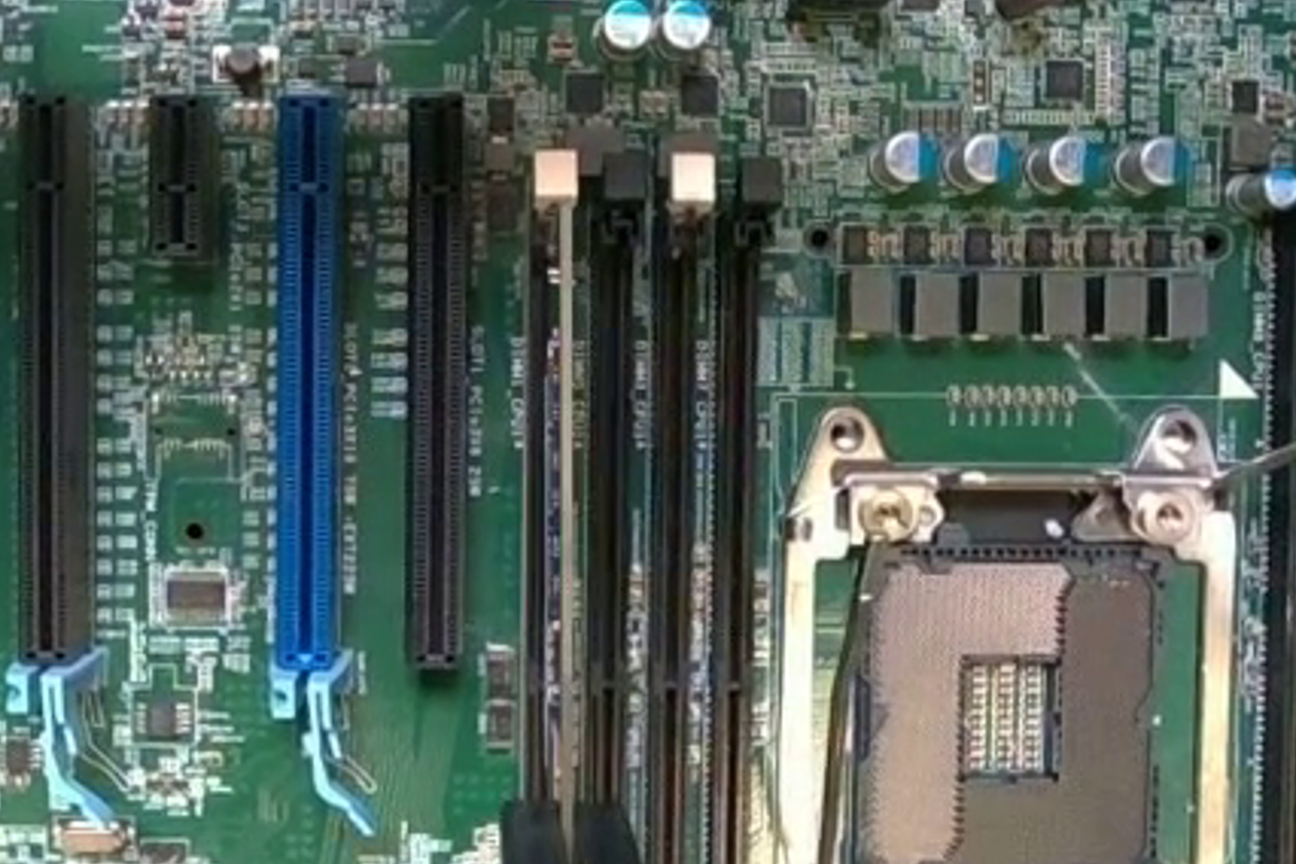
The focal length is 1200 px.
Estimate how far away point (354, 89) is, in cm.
19.7
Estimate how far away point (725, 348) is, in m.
0.197
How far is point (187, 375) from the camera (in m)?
0.197
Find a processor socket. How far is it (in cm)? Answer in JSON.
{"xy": [1008, 701], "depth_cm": 19.9}
